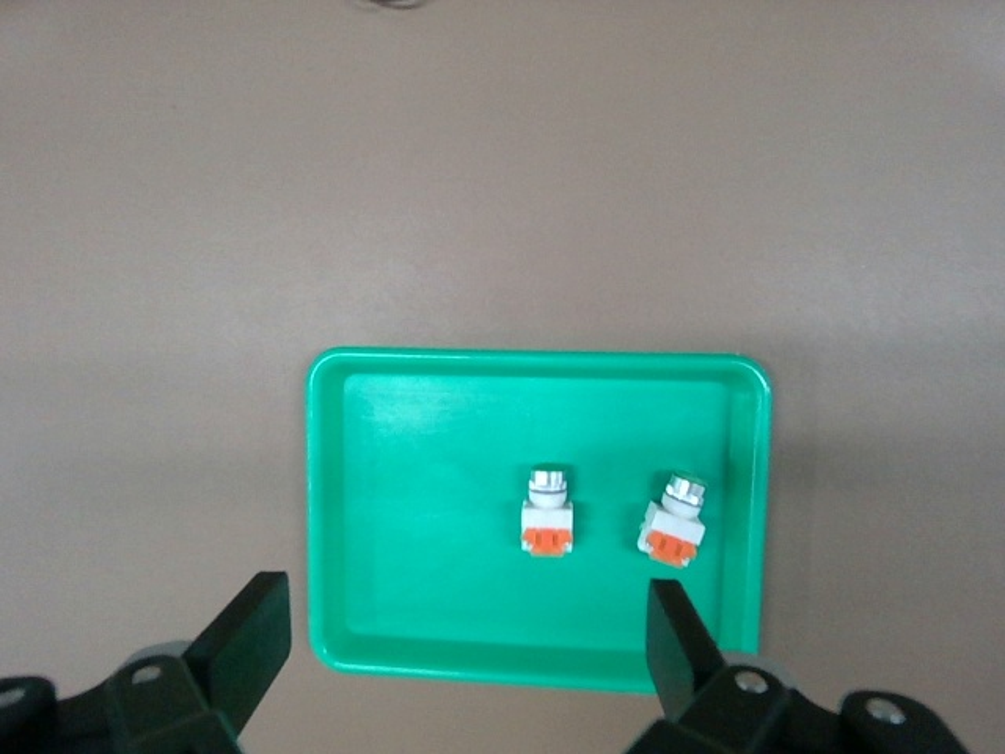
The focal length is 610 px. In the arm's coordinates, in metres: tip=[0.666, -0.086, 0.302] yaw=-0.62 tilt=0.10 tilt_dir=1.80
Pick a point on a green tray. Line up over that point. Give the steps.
Green tray: pixel (427, 440)
Going straight down, the gripper lands at: (525, 456)
Offset right in the image ≈ -0.075 m
Offset up in the image ≈ 0.013 m
Image right, in the arm's axes = (cos(yaw), sin(yaw)) = (cos(-0.62), sin(-0.62)) = (0.814, -0.581)
Image up, in the arm's axes = (-sin(yaw), cos(yaw)) = (0.581, 0.814)
Move = offset right * image right + offset up * image up = -0.075 * (0.814, -0.581) + 0.013 * (0.581, 0.814) = (-0.053, 0.054) m
Target = tip + move = (0.666, -0.086) + (-0.053, 0.054) = (0.613, -0.032) m
Distance to move = sqrt((-0.053)^2 + 0.054^2) = 0.076 m
Lined up before moving (within 0.02 m)? 0.076 >= 0.02, so no
